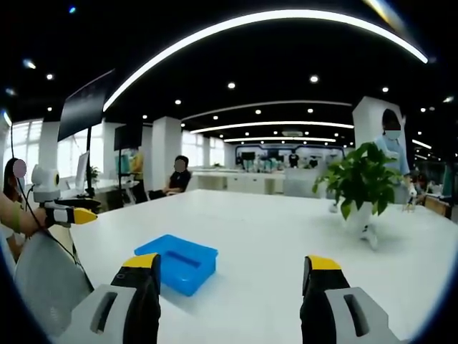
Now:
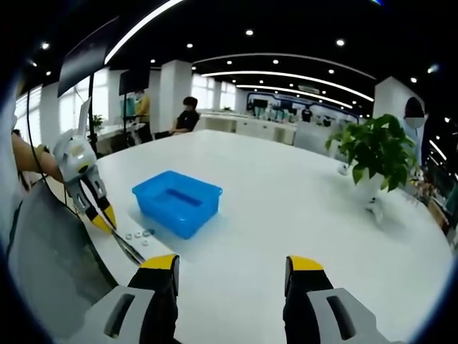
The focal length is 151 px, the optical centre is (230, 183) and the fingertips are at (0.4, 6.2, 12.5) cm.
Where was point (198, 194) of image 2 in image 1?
[196, 256]
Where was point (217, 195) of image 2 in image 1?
[213, 256]
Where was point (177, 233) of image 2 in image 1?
[180, 291]
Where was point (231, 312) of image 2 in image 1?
out of view
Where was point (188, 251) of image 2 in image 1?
[191, 307]
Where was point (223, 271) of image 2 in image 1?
[225, 321]
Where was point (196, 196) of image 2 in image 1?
[194, 257]
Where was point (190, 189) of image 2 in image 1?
[188, 252]
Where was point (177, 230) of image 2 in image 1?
[180, 288]
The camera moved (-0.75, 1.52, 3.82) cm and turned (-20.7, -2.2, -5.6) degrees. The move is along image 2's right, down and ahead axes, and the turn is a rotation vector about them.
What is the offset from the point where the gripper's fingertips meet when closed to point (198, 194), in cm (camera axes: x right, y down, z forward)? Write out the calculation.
Same point in image 1: (196, 256)
Lens distortion: small
Without the rotation = (196, 256) rotated by (20.7, 2.2, 5.6) degrees = (201, 193)
Parallax in x = 201 - 198 = 3 px, too small to triangulate
Depth ≈ 33.6 cm
Right of the camera ≈ -7.3 cm
Down from the camera ≈ 2.5 cm
Offset = (right, down, depth) - fingertips = (-7.3, 2.5, 33.6) - (0.4, 6.2, 12.5) = (-7.7, -3.7, 21.1) cm
If I closed now, would that point be between the fingertips? no
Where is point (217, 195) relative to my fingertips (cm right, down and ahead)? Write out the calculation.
Same point in image 1: (213, 256)
Lens distortion: small
Without the rotation = (213, 256) rotated by (20.7, 2.2, 5.6) degrees = (216, 195)
Parallax in x = 216 - 217 = -1 px, too small to triangulate
Depth ≈ 28.8 cm
Right of the camera = (x - centre x) · depth / focal length = (217 - 230) · 28.8 / 151 = -2.5 cm
Down from the camera = (y - centre y) · depth / focal length = (195 - 183) · 28.8 / 151 = 2.3 cm
Offset = (right, down, depth) - fingertips = (-2.5, 2.3, 28.8) - (0.4, 6.2, 12.5) = (-2.9, -3.9, 16.3) cm
If I closed now, would that point be between the fingertips? no
